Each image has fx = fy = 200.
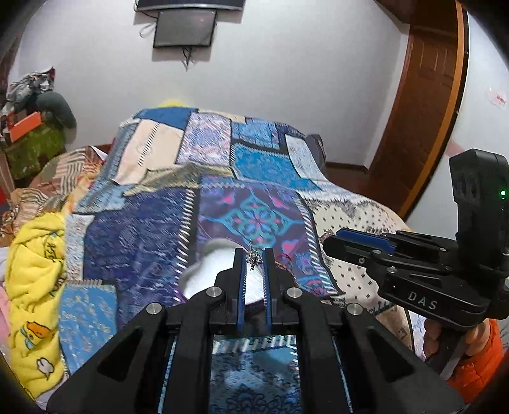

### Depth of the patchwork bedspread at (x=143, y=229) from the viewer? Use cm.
24.8

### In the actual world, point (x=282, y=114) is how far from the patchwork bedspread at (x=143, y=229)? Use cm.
151.0

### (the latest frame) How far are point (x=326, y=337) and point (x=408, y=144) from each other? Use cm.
211.8

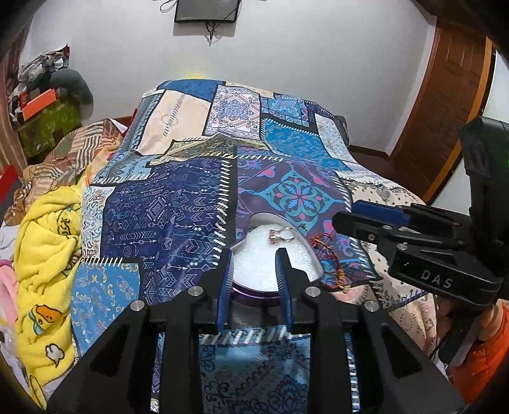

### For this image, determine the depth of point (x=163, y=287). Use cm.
17.3

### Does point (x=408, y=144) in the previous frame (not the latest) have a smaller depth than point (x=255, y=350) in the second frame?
No

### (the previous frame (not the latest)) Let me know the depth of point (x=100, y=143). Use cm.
115.3

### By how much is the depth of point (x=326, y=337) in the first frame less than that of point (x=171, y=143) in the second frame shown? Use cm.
39.6

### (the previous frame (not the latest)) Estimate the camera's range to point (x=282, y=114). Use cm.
148.0

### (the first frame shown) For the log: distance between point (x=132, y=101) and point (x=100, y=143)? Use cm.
44.8

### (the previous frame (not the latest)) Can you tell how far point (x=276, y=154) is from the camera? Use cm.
70.9

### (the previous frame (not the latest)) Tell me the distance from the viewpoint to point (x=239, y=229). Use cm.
29.5

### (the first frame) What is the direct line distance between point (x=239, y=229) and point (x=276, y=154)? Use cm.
48.3

